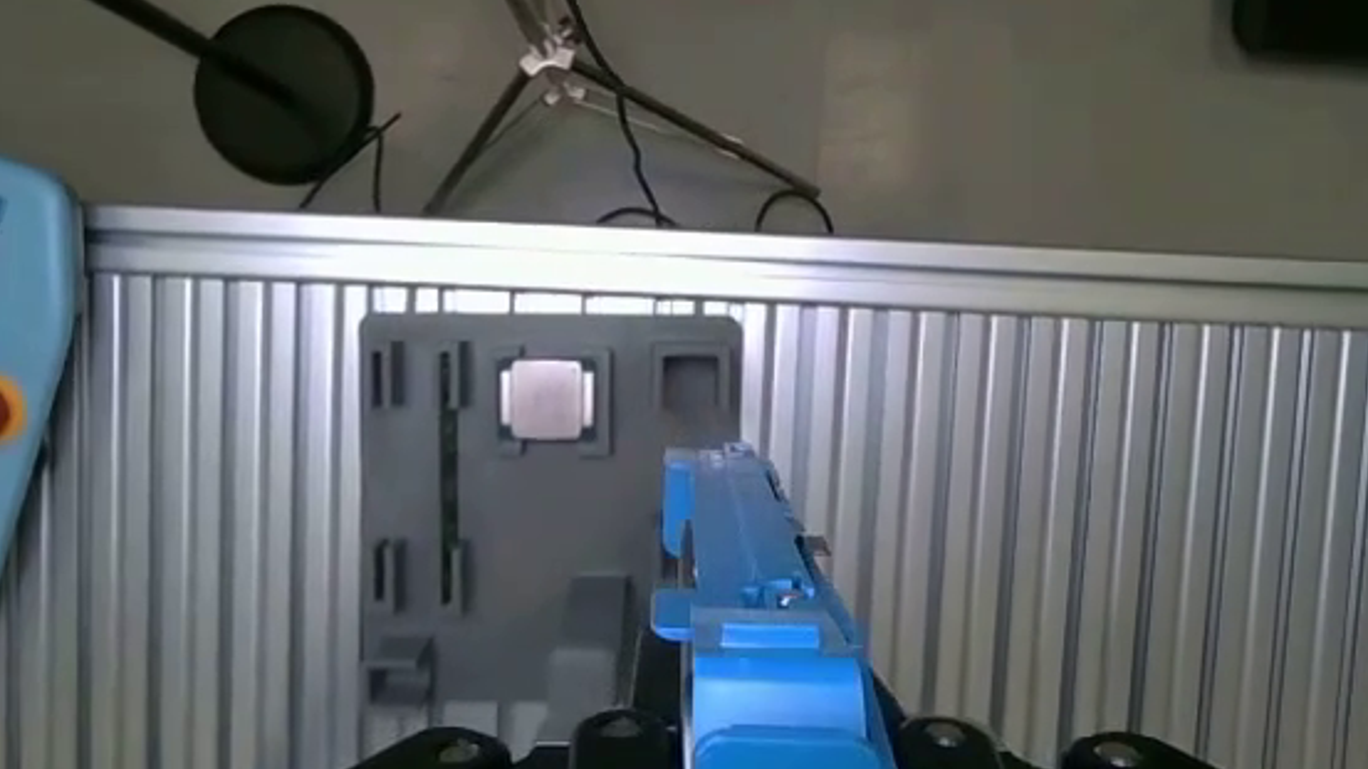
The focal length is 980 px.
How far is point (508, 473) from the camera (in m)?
0.528
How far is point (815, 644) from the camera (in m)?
0.119
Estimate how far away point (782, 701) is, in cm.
11.2
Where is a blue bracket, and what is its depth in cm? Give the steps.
Position in the image: (785, 713)
Opposite edges: (691, 704), (868, 672)
Size in the image = √((868 - 691)² + (704 - 672)²) = 180 px
Actual size ≈ 2.1 cm
Distance = focal length × actual size / size in the image = 980 × 2.1 / 180 = 11.4 cm
